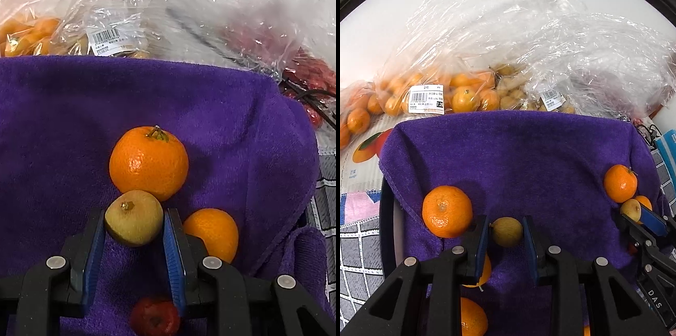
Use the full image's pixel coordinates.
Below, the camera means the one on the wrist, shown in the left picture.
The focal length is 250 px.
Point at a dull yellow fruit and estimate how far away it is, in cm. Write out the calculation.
Position in the image: (134, 218)
Endpoints: (111, 236), (159, 201)
Size in pixels = √((159 - 111)² + (236 - 201)²) = 59 px
Real size ≈ 2.7 cm
Depth = focal length · real size / size in pixels = 250 · 2.7 / 59 = 11.4 cm
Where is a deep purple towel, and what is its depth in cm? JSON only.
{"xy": [57, 104], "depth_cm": 19.9}
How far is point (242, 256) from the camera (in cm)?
12.0
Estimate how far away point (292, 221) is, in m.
0.11
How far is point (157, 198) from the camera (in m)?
0.13
